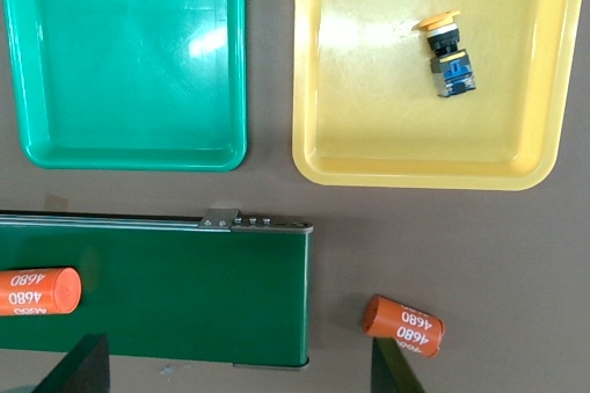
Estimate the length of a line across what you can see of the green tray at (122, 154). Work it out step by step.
Real size ≈ 25.2 cm
Edges: (7, 38), (245, 38)
Size in pixels = 245 − 7 = 238 px
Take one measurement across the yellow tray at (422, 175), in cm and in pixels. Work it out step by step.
Real size ≈ 26.6 cm
Edges: (293, 43), (574, 48)
Size in pixels = √((574 − 293)² + (48 − 43)²) = 281 px
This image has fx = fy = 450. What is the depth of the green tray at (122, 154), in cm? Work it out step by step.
Depth = focal length × real size / size in pixels = 450 × 25.2 / 238 = 47.6 cm
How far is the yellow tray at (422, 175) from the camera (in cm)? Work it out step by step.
Depth = focal length × real size / size in pixels = 450 × 26.6 / 281 = 42.6 cm
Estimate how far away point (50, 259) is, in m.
0.474
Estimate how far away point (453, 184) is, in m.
0.463
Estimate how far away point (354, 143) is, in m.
0.485
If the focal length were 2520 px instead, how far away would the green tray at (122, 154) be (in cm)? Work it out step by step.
Depth = focal length × real size / size in pixels = 2520 × 25.2 / 238 = 266.8 cm
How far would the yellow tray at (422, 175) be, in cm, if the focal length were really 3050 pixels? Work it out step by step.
Depth = focal length × real size / size in pixels = 3050 × 26.6 / 281 = 288.7 cm
